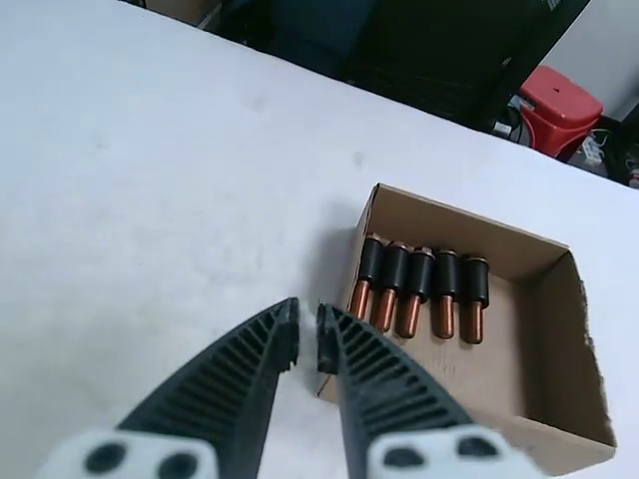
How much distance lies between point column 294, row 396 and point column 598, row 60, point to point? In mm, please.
1745 mm

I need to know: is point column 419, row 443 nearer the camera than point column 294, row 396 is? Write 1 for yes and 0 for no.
1

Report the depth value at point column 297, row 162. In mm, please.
387 mm

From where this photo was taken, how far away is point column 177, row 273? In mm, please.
295 mm

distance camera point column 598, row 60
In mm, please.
1547 mm

